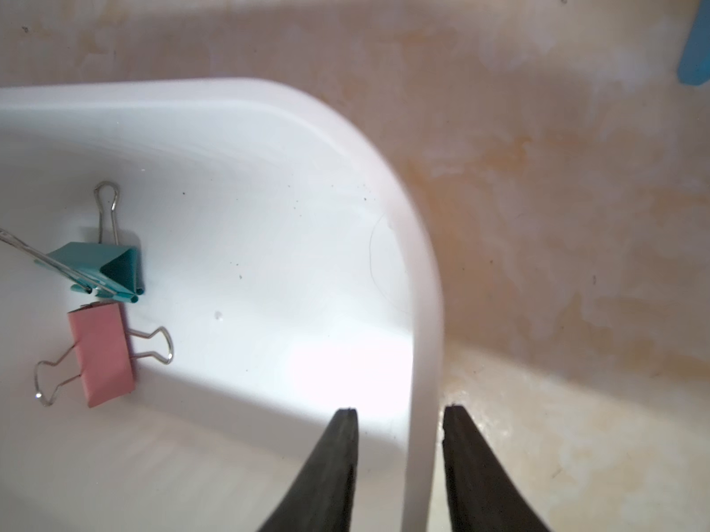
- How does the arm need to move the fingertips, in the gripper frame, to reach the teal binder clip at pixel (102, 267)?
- Left by 0.159 m / up by 0.014 m / forward by 0.080 m
